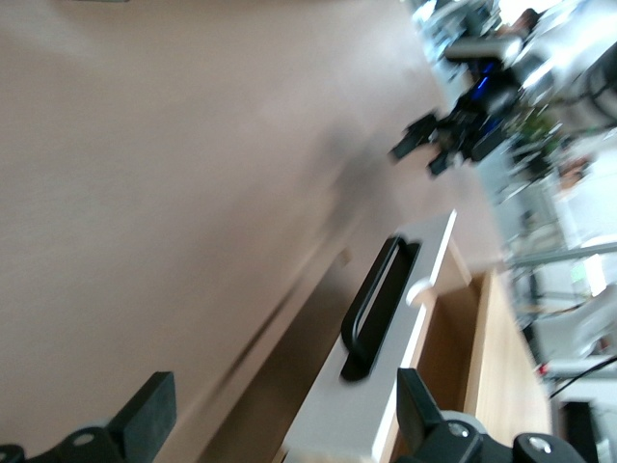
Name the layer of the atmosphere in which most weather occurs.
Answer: The troposphere
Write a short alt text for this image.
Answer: A tilted robot-camera view of a small wooden box with a white front on a smooth tabletop, with a blurry workspace behind.
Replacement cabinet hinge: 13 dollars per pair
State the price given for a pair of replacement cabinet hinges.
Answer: 13 dollars
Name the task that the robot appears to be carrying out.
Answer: Opening or closing a drawer
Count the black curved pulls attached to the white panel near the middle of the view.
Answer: One
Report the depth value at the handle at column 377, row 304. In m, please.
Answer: 0.345
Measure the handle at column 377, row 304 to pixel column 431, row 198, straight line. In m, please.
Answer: 0.702
